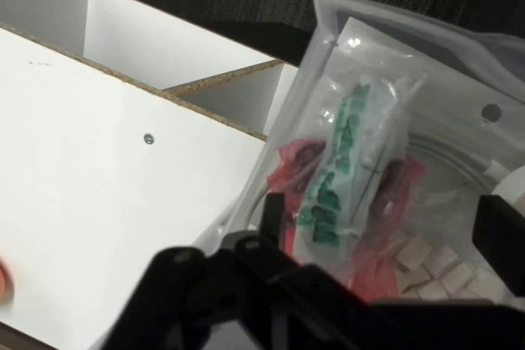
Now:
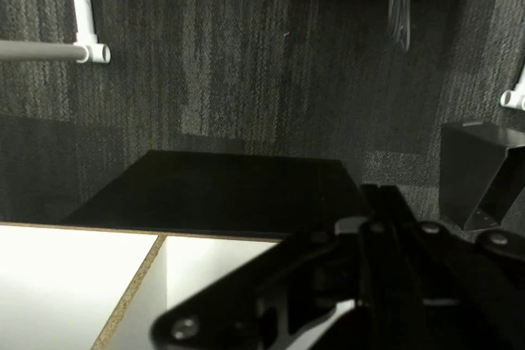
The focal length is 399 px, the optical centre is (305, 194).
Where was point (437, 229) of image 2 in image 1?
on the gripper
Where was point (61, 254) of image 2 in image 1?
[181, 50]
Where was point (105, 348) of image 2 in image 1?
[207, 88]
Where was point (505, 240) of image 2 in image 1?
on the gripper
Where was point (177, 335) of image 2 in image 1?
on the gripper
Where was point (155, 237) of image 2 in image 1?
[273, 60]
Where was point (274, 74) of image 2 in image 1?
out of view
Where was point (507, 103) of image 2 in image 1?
out of view
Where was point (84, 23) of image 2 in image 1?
out of view
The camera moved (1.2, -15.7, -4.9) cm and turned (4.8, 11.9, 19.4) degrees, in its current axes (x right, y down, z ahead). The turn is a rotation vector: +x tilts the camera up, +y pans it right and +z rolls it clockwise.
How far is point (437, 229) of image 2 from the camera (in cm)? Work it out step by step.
In image 1: it moves with the camera, so can't triangulate
Depth: about 12.6 cm
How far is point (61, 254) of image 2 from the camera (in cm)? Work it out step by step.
In image 1: (181, 50)
Lens distortion: small
Corrected for the turn = (181, 50) rotated by (-4.8, -11.9, -19.4) degrees = (48, 141)
Shift in y = 141 - 254 = -113 px
Pixels from centre = 141 - 194 = -53 px
Depth = (focal length * move down - pixels from centre * move ahead) / shift = (399 * (-15.7) - (-53) * (-4.9)) / (-113) = (-6264.3 - 259.7) / (-113) = -6524 / (-113) = 57.7 cm
